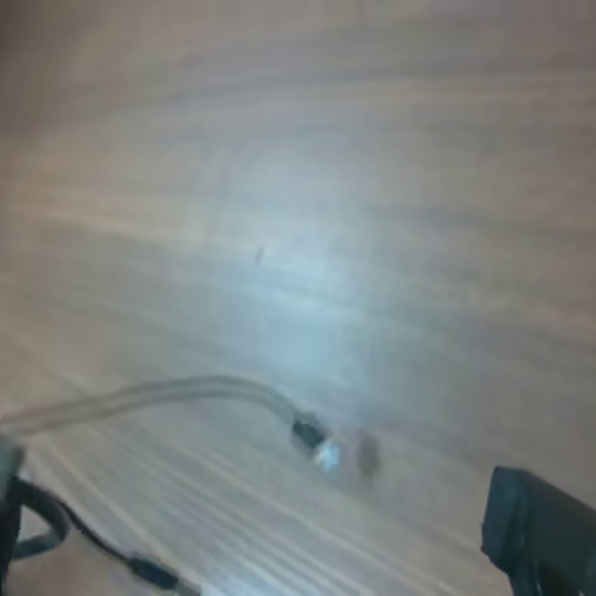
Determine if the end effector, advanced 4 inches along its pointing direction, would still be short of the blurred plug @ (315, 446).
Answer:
Yes
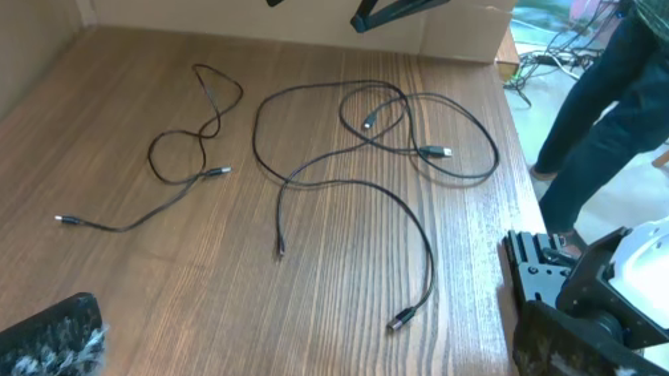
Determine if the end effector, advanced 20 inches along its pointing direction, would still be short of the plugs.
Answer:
No
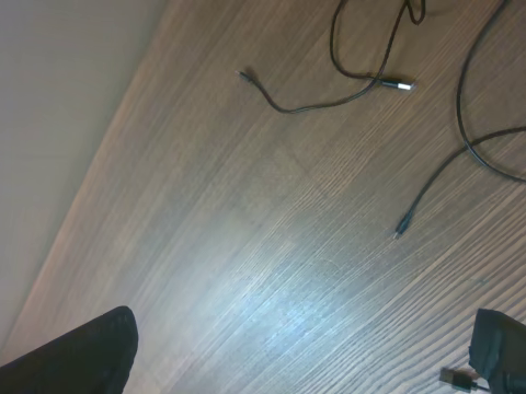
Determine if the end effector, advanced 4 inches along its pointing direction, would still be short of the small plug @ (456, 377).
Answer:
Yes
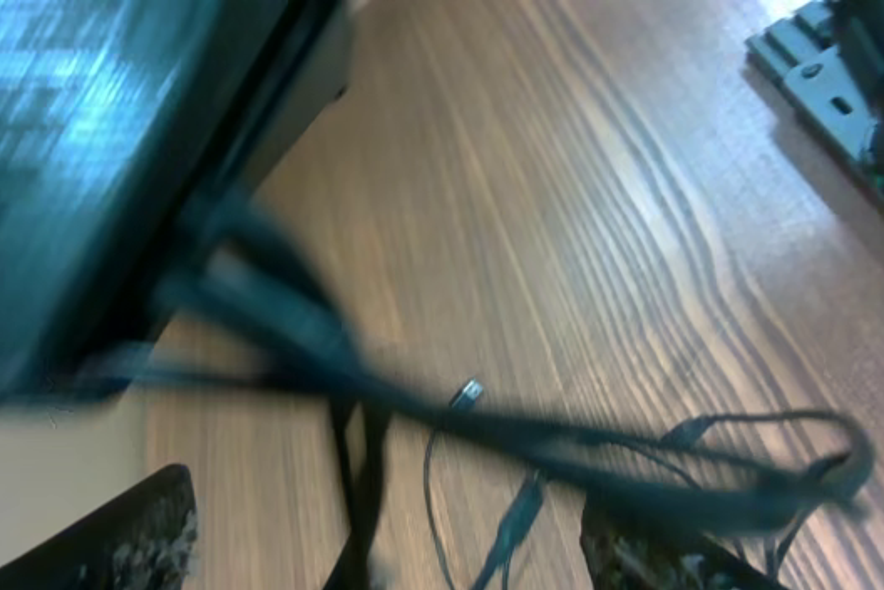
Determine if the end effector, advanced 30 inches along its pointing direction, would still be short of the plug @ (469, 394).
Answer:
No
